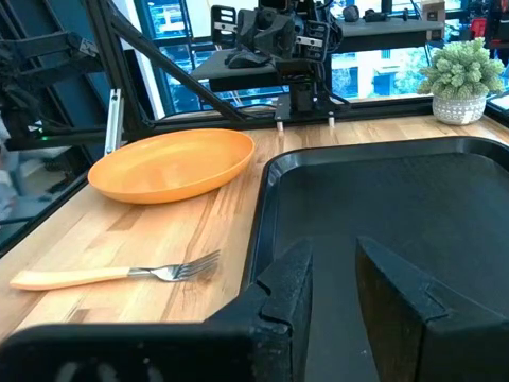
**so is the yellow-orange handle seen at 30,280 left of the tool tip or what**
Yes.

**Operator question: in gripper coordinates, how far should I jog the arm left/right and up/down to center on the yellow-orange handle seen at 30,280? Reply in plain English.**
To center the yellow-orange handle seen at 30,280 on the tool axis, the gripper moves 280 millimetres left and 143 millimetres down.

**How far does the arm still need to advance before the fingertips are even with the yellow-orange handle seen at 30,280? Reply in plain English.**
Counting only the direction the gripper points, the yellow-orange handle seen at 30,280 is ahead of the jaw tips by 185 millimetres.

